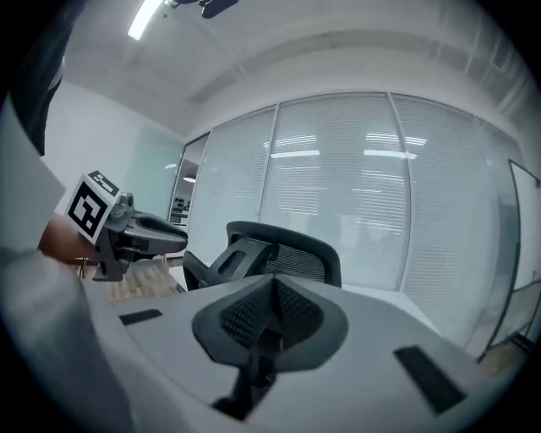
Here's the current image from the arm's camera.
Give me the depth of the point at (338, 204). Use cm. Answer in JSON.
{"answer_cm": 69.6}
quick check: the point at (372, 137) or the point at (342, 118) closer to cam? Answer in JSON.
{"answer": "point at (372, 137)"}
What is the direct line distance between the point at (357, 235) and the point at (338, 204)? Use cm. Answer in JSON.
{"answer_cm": 21.0}
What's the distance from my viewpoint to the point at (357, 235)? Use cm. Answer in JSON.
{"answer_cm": 62.6}
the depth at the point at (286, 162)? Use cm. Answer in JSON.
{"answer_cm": 88.2}
